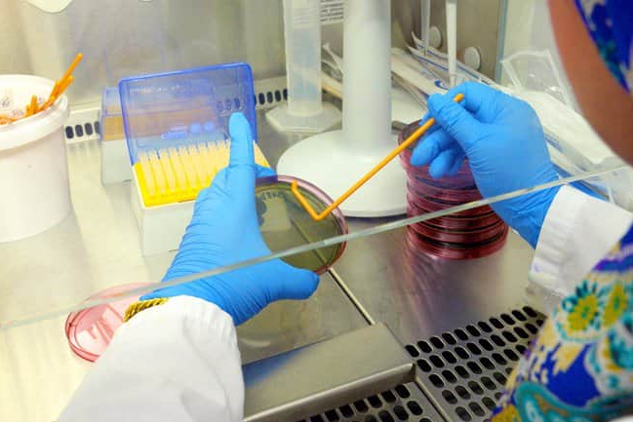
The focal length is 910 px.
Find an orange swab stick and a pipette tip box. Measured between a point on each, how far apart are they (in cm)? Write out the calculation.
Orange swab stick: pixel (369, 173), depth ~ 79.6 cm
Pipette tip box: pixel (180, 142), depth ~ 80.0 cm
Gap in the image plane ~ 16.7 cm
Depth gap = 80.0 - 79.6 = 0.4 cm
Distance = sqrt(gap in the image plane**2 + depth gap**2) = sqrt(16.7**2 + 0.4**2) = 16.7 cm
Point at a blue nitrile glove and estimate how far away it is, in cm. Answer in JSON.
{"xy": [233, 243], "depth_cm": 65.8}
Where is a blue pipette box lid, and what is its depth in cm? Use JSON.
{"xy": [184, 106], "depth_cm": 81.5}
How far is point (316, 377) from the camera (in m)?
0.647
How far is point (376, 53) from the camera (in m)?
0.818
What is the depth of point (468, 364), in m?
0.696
